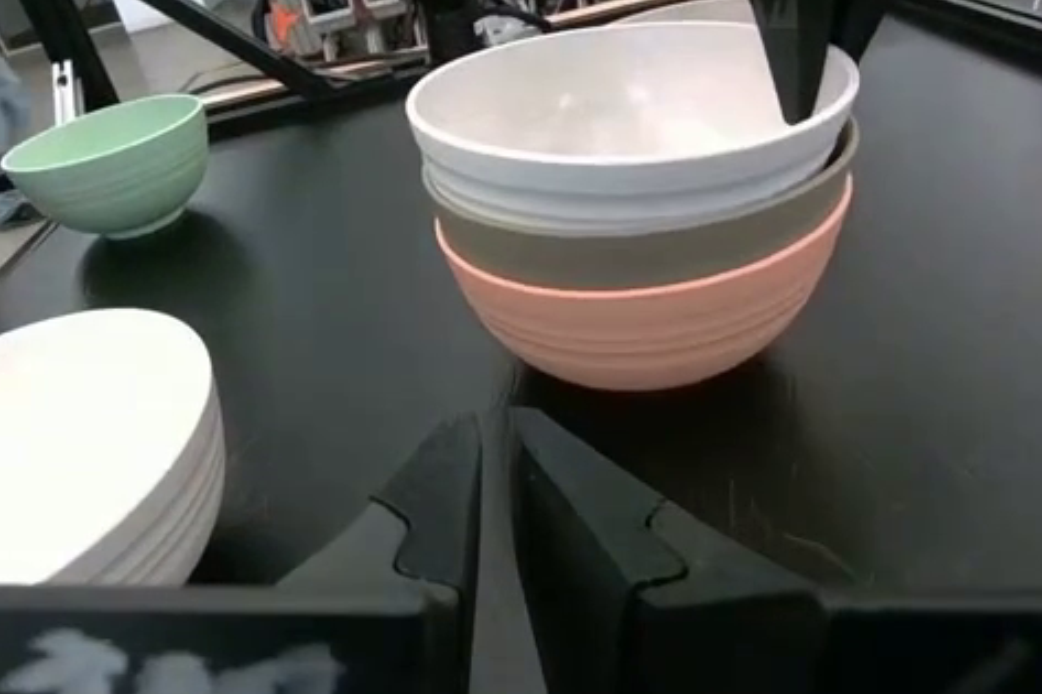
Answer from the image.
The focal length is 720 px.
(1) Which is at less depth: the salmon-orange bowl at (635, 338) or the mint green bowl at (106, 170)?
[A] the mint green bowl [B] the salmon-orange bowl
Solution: B
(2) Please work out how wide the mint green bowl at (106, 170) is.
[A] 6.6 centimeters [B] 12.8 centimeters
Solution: B
